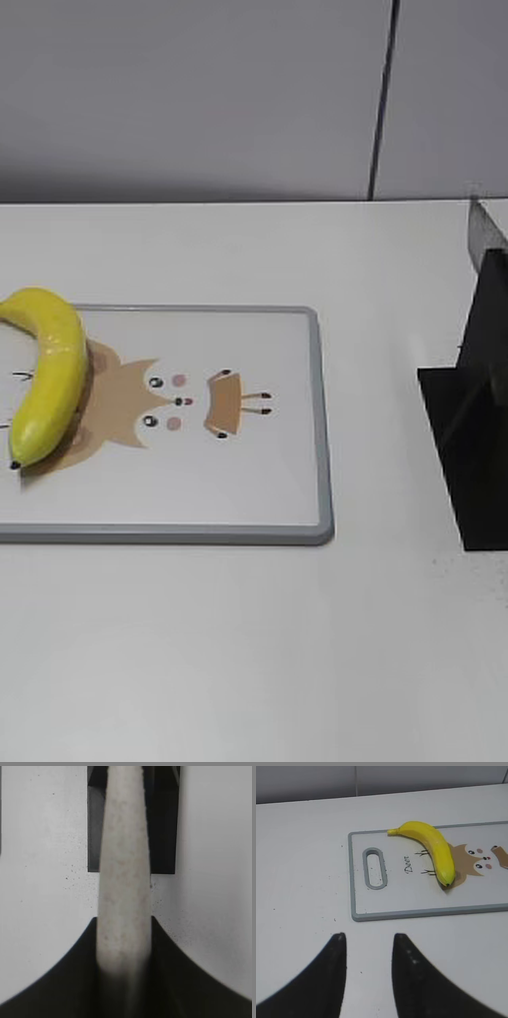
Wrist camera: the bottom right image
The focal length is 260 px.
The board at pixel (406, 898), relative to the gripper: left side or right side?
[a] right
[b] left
[a]

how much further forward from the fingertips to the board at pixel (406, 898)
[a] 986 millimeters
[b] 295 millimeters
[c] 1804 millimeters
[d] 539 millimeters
[b]

